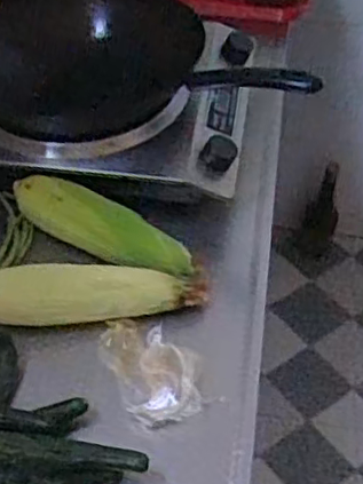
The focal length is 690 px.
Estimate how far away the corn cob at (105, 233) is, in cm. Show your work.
Opposite edges: (14, 183), (194, 274)
Actual size ≈ 23.4 cm
Size in the image = √((194 − 14)² + (274 − 183)²) = 202 px
Depth = focal length × actual size ÷ size in the image = 690 × 23.4 ÷ 202 = 79.9 cm
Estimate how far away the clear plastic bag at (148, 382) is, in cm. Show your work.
Opposite edges: (129, 321), (179, 424)
Actual size ≈ 11.9 cm
Size in the image = √((179 − 129)² + (424 − 321)²) = 114 px
Depth = focal length × actual size ÷ size in the image = 690 × 11.9 ÷ 114 = 72.0 cm
